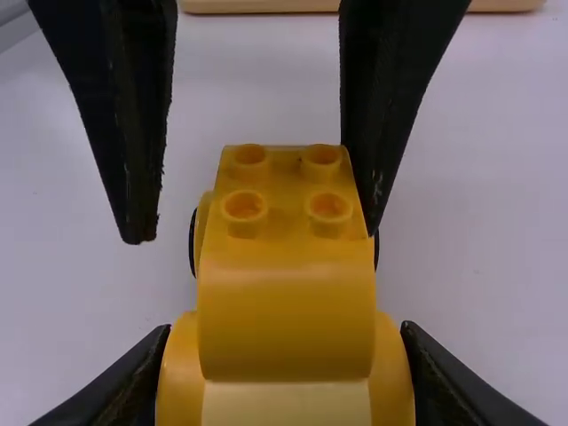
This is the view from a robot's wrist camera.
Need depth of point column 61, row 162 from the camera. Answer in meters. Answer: 0.180 meters.
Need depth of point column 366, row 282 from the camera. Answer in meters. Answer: 0.066 meters.
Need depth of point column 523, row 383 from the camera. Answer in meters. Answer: 0.101 meters.
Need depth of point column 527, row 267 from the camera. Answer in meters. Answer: 0.128 meters.
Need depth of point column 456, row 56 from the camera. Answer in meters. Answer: 0.259 meters.
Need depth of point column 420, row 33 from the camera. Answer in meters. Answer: 0.065 meters.
